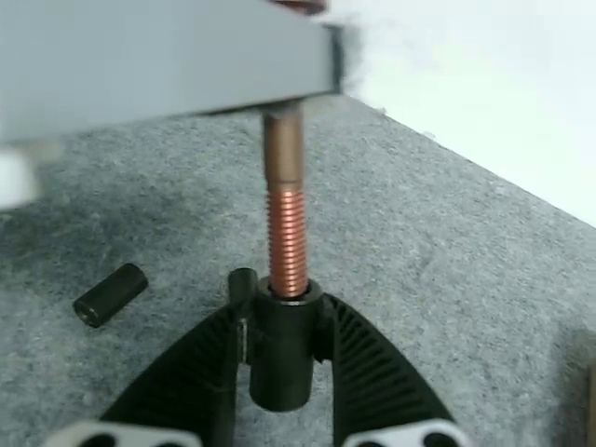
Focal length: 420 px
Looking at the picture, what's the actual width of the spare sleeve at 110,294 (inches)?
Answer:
0.7 inches
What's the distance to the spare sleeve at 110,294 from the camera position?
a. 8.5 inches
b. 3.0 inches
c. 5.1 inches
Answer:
a
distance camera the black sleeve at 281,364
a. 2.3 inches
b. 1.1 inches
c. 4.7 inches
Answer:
c
